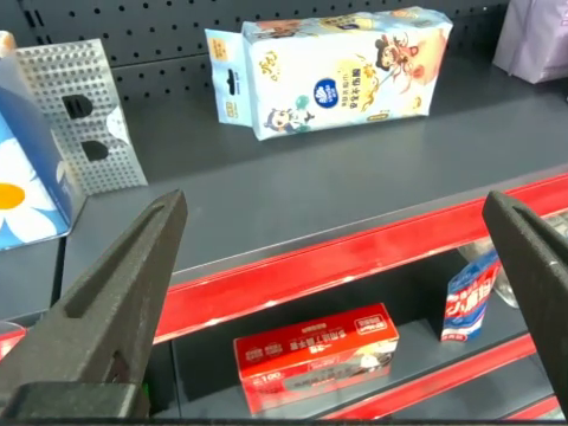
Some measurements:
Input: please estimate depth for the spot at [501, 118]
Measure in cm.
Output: 44.3 cm.
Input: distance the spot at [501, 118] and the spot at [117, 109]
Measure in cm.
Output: 41.2 cm.
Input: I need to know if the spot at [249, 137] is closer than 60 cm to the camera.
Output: Yep.
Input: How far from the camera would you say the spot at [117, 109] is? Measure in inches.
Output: 13.2 in.
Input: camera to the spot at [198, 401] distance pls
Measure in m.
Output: 0.639 m.
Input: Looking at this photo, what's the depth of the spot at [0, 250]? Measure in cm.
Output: 32.6 cm.
